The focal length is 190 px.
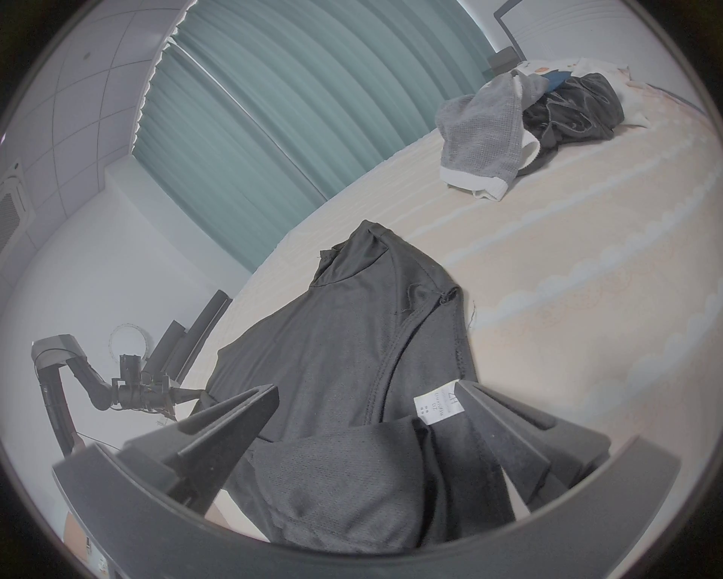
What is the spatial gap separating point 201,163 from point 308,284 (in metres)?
2.146

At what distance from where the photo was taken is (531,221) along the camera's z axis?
5.48 inches

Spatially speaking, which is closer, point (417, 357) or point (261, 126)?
point (417, 357)

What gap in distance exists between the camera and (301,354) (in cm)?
23.7

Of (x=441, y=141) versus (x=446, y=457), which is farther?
(x=441, y=141)

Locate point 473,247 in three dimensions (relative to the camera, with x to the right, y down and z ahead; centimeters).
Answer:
(10.8, -4.1, 17.1)

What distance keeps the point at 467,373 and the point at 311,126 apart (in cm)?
170.9

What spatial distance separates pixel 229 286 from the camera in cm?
215.3

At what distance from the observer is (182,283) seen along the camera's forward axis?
1.752 m

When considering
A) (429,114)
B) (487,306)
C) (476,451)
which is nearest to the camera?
(476,451)

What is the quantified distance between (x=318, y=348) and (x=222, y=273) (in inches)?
99.87

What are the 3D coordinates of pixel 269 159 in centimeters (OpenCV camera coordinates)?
(-77.8, -109.6, 135.8)

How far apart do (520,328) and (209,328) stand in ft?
8.251

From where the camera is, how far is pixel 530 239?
131mm

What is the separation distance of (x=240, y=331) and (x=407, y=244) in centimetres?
53.8

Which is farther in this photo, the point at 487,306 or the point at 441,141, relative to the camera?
the point at 441,141

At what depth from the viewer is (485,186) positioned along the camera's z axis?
193mm

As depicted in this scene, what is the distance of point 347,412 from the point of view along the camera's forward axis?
0.142 metres

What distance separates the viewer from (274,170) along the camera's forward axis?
143.0 centimetres

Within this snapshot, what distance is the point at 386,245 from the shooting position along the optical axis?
23.8 centimetres

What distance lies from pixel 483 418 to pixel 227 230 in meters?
2.583

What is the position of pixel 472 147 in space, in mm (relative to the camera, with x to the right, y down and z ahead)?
(147, -188, 200)

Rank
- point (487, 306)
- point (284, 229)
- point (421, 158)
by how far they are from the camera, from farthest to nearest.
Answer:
point (284, 229), point (421, 158), point (487, 306)
